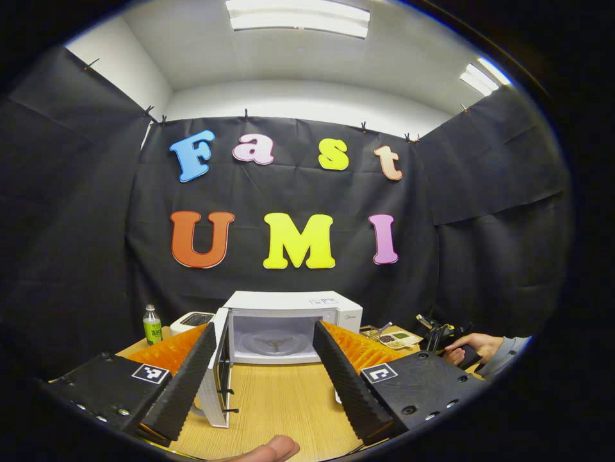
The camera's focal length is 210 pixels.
the spot at (410,193) depth: 45 inches
depth order the spot at (175,192) vs the spot at (348,177) - farther: The spot at (348,177)
lens-to-spot at (250,126) distance: 40 inches
